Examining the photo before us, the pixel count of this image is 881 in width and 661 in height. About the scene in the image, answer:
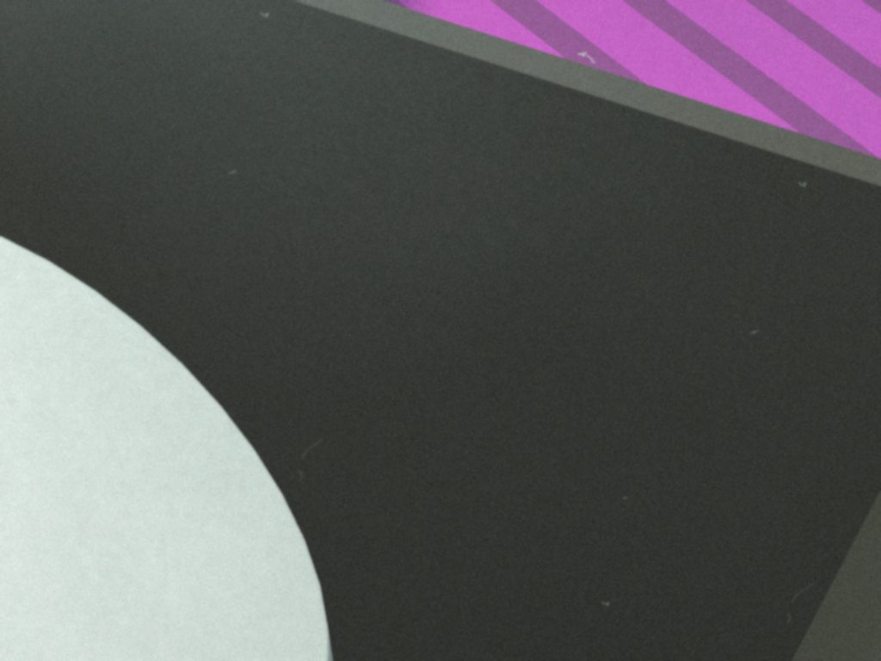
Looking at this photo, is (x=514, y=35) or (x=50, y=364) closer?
(x=50, y=364)

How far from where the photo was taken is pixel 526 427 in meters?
0.415

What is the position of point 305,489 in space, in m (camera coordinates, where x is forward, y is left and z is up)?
(0.422, 0.019, -0.023)

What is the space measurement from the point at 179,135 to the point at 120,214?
15mm

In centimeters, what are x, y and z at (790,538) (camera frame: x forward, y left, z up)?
(42.4, -5.0, -3.0)

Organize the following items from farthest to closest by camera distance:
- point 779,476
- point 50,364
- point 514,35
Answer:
point 514,35, point 779,476, point 50,364

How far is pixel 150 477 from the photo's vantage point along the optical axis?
0.328 m

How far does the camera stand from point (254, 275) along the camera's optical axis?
15.86 inches

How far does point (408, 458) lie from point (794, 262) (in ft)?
0.204

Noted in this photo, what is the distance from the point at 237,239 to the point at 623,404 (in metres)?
0.059

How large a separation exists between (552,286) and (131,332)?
0.251ft

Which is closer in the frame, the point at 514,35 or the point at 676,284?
the point at 676,284

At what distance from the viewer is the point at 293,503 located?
1.389 ft

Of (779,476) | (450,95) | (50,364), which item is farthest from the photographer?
(779,476)

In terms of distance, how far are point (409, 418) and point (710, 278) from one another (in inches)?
1.87

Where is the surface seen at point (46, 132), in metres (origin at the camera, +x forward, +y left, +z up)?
(0.392, 0.052, 0.026)

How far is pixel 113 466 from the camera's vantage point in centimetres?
32.4

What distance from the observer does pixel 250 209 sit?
39.7 centimetres

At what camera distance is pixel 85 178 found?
39.5cm

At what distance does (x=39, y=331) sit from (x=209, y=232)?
0.069m

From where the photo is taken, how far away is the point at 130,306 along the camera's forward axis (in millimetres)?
406

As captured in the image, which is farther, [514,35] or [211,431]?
[514,35]

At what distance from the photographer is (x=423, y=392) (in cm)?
41.2
